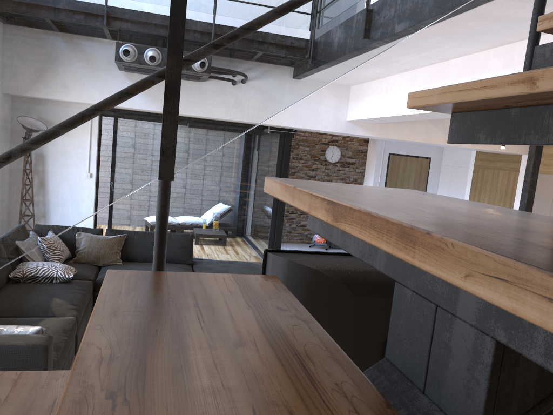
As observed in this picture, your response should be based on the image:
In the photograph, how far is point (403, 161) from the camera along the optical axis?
10.2 m

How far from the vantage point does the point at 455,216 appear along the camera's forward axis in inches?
19.1

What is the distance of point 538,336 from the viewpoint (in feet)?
1.16

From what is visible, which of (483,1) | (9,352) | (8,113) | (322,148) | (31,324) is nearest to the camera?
(8,113)

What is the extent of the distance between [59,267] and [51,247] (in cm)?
45

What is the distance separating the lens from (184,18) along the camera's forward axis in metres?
0.85

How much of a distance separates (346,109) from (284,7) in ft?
18.6

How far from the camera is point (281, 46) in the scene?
0.91 metres

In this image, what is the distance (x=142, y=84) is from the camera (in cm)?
86

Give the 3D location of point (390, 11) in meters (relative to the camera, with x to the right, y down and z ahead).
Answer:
(0.23, -0.40, 0.95)

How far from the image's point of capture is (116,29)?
83 cm

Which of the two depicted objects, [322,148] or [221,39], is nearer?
[221,39]

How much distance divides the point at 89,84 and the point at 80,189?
7.3 inches

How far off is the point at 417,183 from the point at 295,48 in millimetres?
9867

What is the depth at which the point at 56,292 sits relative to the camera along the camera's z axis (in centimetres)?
396

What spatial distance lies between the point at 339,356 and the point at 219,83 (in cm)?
55

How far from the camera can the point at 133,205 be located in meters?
7.06

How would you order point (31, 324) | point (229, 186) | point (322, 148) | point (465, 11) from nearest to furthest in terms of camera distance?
point (465, 11)
point (31, 324)
point (229, 186)
point (322, 148)

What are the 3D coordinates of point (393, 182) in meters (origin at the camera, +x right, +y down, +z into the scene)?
(2.48, -0.69, 10.17)

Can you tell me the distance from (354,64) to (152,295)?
1.92 feet

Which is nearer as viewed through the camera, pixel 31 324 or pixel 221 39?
pixel 221 39

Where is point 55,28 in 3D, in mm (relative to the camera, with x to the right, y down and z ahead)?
(-374, -314, 810)
